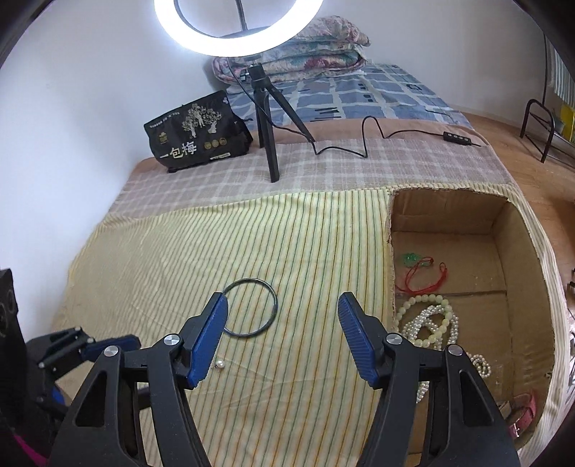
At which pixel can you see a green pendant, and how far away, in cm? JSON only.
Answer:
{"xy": [410, 260], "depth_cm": 20.4}

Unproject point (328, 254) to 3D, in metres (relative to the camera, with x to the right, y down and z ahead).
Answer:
(0.051, 0.017, 0.244)

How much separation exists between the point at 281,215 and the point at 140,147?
1.971 feet

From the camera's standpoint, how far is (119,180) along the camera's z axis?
1.680ft

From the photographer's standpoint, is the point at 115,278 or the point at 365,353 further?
the point at 115,278

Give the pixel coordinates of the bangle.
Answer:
(250, 307)

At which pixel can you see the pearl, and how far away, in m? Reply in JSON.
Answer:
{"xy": [220, 365], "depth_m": 0.189}

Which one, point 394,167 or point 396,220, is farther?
point 394,167

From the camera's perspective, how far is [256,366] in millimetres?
187

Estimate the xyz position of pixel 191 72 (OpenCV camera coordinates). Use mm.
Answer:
(-413, -753, 729)

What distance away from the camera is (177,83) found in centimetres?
66.3

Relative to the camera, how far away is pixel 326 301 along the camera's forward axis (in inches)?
8.34

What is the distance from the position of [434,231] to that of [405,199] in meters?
0.062

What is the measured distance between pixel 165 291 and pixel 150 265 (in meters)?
0.067

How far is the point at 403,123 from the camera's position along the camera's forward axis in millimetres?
391

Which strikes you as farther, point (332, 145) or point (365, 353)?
point (332, 145)

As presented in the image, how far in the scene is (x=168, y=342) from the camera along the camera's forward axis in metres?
0.071

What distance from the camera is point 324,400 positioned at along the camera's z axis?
6.05 inches

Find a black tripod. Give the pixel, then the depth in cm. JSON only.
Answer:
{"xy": [268, 126], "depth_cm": 32.4}

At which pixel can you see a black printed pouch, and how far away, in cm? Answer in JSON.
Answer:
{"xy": [196, 135], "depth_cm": 41.0}

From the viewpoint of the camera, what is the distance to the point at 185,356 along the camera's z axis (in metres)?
0.068

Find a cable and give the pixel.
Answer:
[364,138]

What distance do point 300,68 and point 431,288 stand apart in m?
1.038
